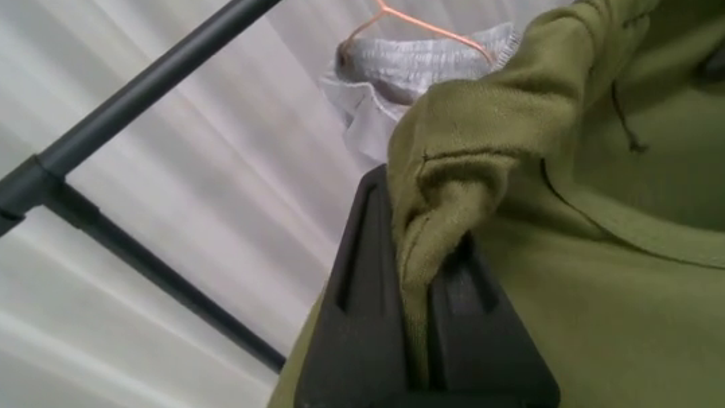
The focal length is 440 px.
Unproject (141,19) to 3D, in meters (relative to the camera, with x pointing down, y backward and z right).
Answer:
(-0.361, -0.837, -0.434)

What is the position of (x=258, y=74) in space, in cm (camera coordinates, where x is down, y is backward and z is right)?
(-29.1, -97.3, -23.6)

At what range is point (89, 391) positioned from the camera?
1025 mm

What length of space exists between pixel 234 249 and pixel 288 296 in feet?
0.741

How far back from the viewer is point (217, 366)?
1170 mm

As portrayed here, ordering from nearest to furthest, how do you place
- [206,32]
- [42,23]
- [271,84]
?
[206,32] < [42,23] < [271,84]

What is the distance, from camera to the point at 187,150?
963 mm

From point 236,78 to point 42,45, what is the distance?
35.3 centimetres

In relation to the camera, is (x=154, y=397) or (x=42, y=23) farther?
(x=154, y=397)

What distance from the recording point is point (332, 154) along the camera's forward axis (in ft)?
3.718

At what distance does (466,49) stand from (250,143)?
2.240 feet

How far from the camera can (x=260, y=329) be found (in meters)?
1.228

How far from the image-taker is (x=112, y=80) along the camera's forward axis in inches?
33.41

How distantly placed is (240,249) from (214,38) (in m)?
0.779

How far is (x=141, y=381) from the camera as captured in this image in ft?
3.555

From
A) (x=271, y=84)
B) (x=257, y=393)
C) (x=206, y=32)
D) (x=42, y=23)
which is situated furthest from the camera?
(x=257, y=393)

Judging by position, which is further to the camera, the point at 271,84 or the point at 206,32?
the point at 271,84

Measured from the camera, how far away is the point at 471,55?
17.85 inches

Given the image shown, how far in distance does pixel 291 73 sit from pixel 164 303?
617 millimetres

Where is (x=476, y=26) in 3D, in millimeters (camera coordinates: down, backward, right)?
(-485, -1181, 310)

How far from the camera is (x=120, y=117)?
0.357 m
